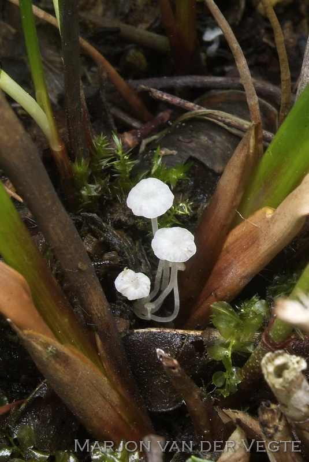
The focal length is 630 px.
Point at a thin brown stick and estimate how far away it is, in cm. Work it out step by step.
Location: (210, 82)
Opposite edges: (129, 81), (293, 94)
Size in the image = √((293 - 129)² + (94 - 81)²) = 165 px
Physical size ≈ 4.3 cm
Depth = focal length · physical size / size in the image = 630 · 4.3 / 165 = 16.4 cm
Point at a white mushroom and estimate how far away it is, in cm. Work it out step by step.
Location: (175, 256)
Opposite edges: (154, 320), (181, 227)
Size in the image = √((181 - 154)² + (320 - 227)²) = 97 px
Physical size ≈ 1.8 cm
Depth = focal length · physical size / size in the image = 630 · 1.8 / 97 = 11.7 cm
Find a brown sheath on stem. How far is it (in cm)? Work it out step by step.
Location: (84, 390)
Opposite edges: (15, 328), (137, 441)
Size in the image = √((137 - 15)² + (441 - 328)²) = 166 px
Physical size ≈ 2.9 cm
Depth = focal length · physical size / size in the image = 630 · 2.9 / 166 = 11.0 cm
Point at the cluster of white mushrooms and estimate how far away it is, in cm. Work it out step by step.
Location: (162, 248)
Opposite edges: (154, 320), (159, 180)
Size in the image = √((159 - 154)² + (320 - 180)²) = 140 px
Physical size ≈ 2.7 cm
Depth = focal length · physical size / size in the image = 630 · 2.7 / 140 = 12.2 cm
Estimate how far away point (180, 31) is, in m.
0.161
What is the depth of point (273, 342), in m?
0.107
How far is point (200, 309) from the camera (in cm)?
13.0
